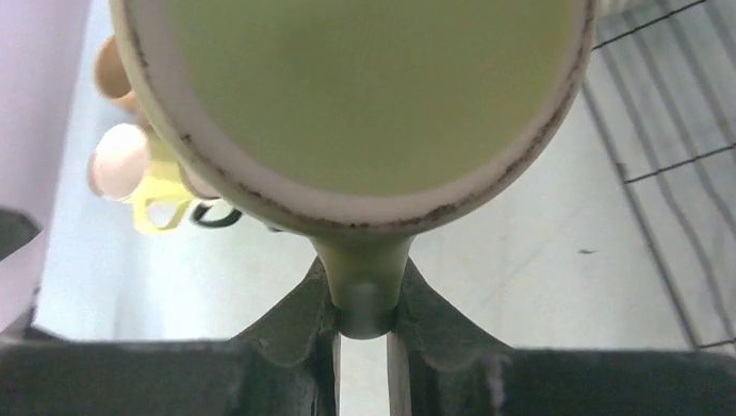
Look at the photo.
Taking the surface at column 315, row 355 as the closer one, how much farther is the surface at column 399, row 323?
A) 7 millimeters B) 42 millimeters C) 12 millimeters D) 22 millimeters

D)

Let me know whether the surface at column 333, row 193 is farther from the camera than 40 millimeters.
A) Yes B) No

A)

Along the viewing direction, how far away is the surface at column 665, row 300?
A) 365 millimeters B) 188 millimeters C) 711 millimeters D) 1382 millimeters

A)

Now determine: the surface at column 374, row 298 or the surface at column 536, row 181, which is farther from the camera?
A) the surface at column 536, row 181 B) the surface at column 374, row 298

A)

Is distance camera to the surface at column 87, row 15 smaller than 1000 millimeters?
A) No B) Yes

B)

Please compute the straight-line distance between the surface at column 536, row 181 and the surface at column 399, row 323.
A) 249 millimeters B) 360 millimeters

B)

